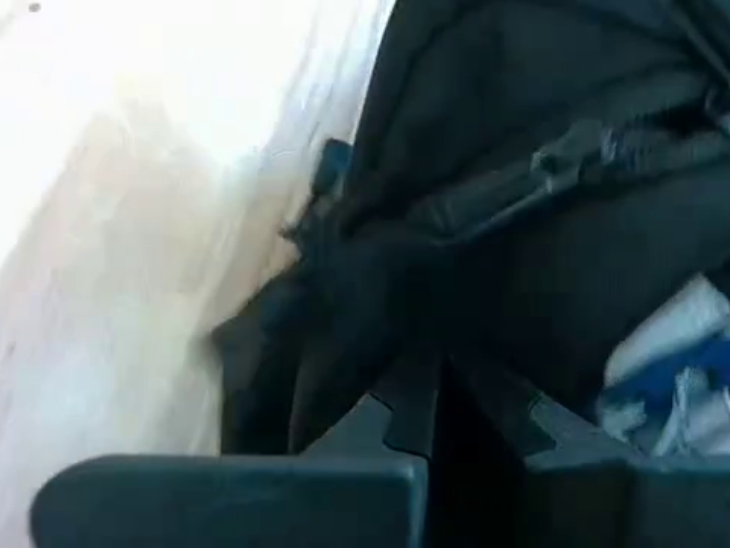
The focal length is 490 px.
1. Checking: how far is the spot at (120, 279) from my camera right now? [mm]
approximately 140 millimetres
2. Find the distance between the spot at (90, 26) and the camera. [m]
approximately 0.156 metres
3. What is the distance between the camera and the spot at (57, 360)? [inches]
approximately 5.1 inches
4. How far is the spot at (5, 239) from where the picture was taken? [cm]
approximately 13.2 centimetres
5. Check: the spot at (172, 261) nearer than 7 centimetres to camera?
no
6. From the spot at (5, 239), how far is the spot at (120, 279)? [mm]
approximately 28 millimetres
